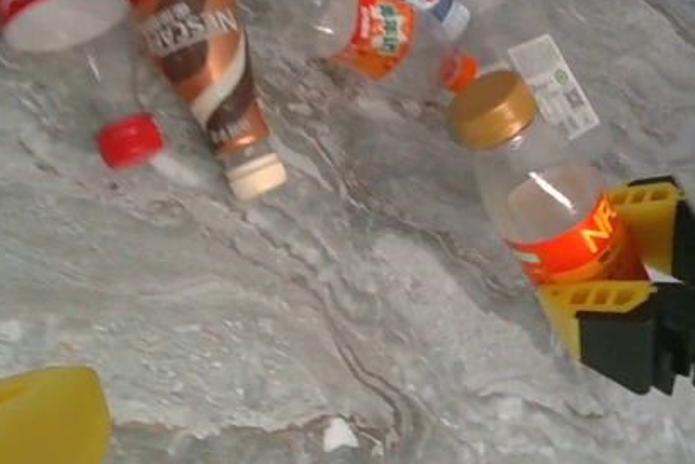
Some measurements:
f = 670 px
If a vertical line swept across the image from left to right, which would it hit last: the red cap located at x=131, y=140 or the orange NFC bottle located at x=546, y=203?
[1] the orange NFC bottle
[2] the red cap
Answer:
[1] the orange NFC bottle
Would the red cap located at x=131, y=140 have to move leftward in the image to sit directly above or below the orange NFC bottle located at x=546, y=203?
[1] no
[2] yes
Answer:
[1] no
